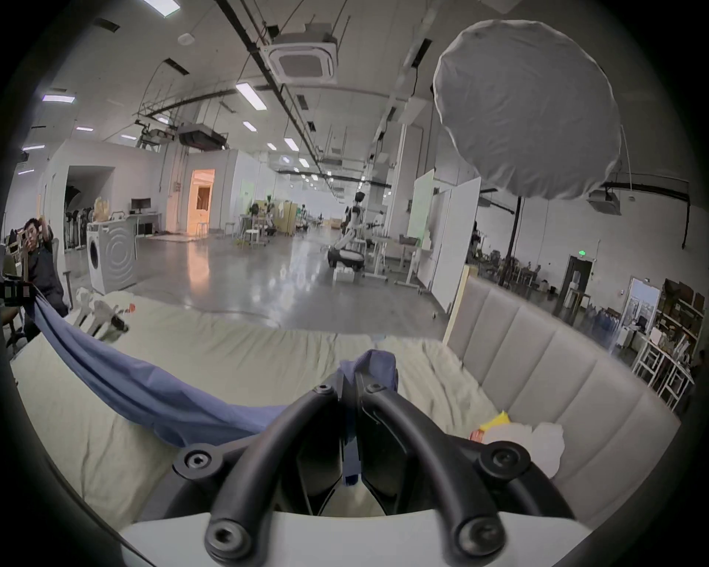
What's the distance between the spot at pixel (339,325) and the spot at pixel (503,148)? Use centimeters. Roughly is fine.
194 centimetres

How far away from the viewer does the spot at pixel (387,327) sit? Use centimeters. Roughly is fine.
220 centimetres

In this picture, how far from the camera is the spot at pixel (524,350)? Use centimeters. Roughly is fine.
48 centimetres

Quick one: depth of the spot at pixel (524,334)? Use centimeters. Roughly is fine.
50 centimetres

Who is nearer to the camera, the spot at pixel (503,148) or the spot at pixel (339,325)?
the spot at pixel (503,148)

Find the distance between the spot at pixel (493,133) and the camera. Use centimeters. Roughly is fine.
56 centimetres

